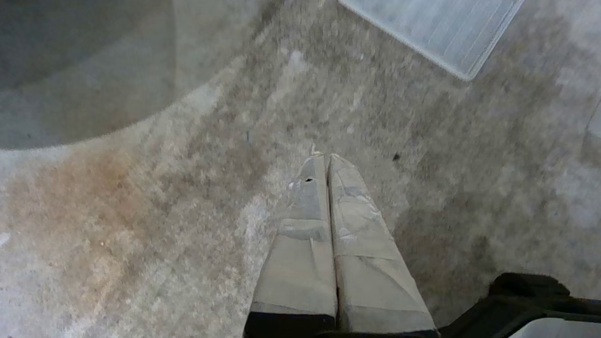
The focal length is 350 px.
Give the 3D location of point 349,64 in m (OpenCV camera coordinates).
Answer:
(0.082, -0.176, 0.599)

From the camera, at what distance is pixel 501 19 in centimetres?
60.2

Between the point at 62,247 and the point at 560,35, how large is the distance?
3.011 feet

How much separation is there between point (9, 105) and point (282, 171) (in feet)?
1.607

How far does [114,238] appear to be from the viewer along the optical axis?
22.62 inches

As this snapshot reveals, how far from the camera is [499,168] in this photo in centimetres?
58.5

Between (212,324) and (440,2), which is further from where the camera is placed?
(440,2)

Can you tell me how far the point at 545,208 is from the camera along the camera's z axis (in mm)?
579

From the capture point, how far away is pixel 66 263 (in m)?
0.571

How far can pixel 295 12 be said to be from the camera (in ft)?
1.992

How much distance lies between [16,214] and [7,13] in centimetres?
35.5

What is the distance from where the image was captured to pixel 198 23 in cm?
60.6

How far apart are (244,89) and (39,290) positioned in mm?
487

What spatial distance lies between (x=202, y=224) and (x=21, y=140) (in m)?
0.350

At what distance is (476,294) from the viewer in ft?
1.863

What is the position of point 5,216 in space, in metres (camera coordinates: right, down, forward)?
(-0.508, 0.082, 0.578)

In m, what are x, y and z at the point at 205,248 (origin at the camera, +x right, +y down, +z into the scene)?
(-0.160, 0.133, 0.573)

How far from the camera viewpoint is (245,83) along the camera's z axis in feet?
1.958

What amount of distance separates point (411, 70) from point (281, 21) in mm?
237
